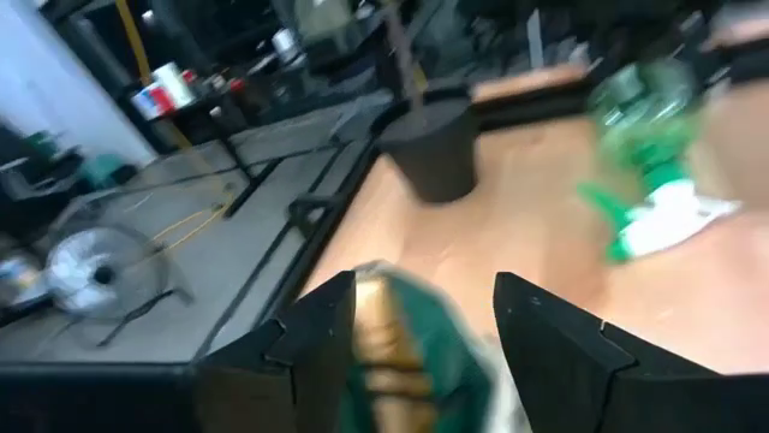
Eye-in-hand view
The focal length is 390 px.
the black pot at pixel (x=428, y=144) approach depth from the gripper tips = 11.4 inches
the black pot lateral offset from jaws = 1.1 inches right
